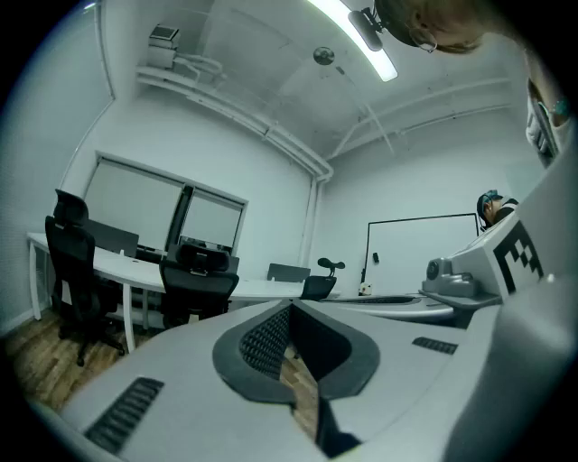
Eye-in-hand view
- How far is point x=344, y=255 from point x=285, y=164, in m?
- 1.731 metres
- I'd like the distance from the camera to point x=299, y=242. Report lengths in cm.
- 222.1 centimetres
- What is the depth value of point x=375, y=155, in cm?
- 192.4 centimetres
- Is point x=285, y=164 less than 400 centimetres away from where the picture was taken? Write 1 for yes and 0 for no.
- 1
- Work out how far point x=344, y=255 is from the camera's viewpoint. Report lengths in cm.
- 188.2 centimetres
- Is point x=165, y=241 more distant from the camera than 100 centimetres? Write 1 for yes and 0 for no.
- 1
